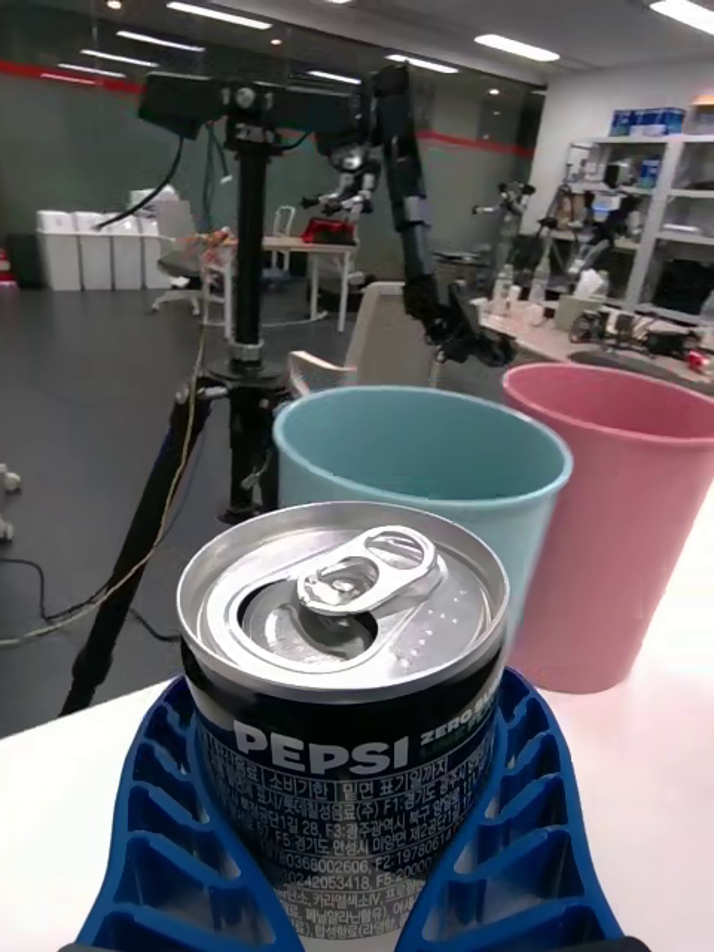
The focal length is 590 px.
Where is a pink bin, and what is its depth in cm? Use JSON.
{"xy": [643, 467], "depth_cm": 36.0}
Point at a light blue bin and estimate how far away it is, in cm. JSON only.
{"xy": [502, 478], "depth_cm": 37.9}
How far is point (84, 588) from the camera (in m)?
1.80
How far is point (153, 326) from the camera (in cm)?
481.5
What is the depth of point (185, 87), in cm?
58.5
